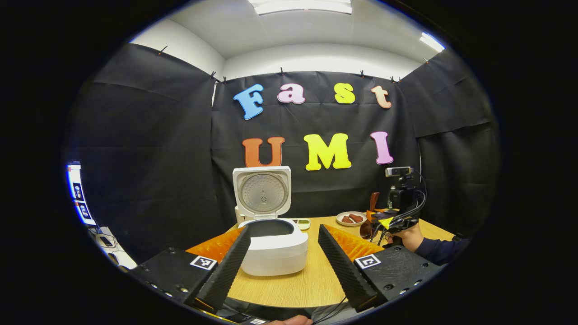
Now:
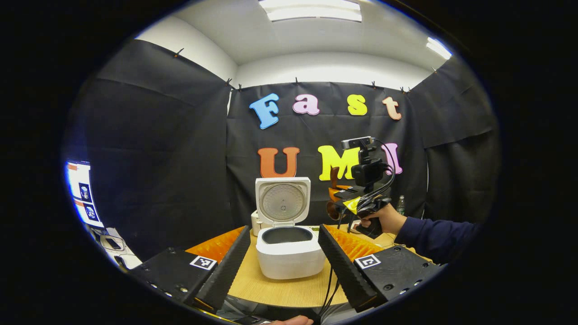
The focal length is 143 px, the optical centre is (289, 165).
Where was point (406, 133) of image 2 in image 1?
[396, 122]
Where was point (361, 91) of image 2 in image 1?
[349, 80]
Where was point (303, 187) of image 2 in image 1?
[283, 176]
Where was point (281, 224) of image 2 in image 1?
[262, 217]
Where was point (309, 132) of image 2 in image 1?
[295, 122]
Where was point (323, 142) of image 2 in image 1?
[309, 131]
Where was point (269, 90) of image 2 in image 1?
[254, 80]
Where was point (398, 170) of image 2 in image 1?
[389, 160]
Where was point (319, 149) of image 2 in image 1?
[305, 138]
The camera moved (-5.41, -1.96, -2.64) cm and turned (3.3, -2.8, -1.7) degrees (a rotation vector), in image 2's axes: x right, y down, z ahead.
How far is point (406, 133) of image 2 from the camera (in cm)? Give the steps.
Match in image 1: (396, 122)
Lens distortion: too large to triangulate
Estimated depth ≈ 93.5 cm
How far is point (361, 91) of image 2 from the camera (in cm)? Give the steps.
Match in image 1: (349, 80)
Lens distortion: too large to triangulate
Estimated depth ≈ 102.8 cm
